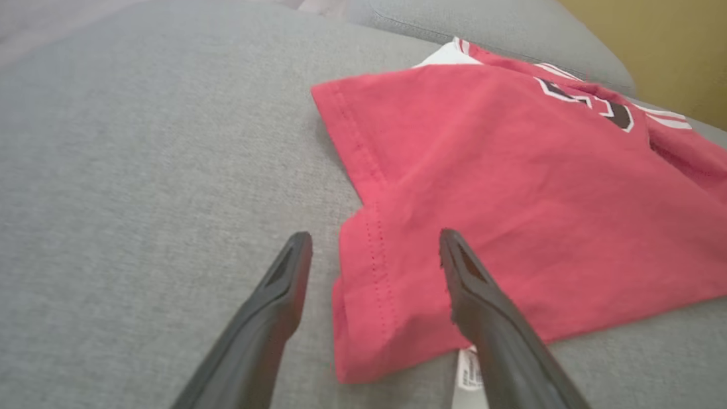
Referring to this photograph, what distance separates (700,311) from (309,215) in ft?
0.73

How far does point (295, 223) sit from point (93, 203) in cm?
9.1

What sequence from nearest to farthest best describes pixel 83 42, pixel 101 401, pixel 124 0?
1. pixel 101 401
2. pixel 83 42
3. pixel 124 0

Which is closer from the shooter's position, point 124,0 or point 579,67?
point 579,67

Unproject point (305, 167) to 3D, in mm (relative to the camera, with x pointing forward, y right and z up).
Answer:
(179, -32, 20)

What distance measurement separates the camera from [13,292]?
0.12 metres

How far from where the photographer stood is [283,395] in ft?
0.37

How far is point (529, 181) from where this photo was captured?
167 mm

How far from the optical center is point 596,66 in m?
0.56

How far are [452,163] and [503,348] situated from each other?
0.11 meters

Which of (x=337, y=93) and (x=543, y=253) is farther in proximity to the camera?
(x=337, y=93)

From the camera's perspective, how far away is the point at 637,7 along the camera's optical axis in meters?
0.66

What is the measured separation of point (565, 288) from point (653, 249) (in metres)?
0.06

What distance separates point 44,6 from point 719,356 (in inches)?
63.19

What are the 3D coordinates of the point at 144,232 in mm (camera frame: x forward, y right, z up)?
(141, -96, -12)

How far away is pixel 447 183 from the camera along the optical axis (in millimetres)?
161

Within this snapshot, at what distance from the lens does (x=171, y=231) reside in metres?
0.14

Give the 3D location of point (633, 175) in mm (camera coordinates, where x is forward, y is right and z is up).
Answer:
(169, 147, 16)

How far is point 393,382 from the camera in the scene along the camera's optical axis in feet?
0.40

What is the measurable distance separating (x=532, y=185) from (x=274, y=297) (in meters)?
0.14

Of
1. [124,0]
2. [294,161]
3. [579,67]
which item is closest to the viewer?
[294,161]

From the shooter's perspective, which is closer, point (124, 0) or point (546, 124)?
point (546, 124)

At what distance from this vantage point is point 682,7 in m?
0.56
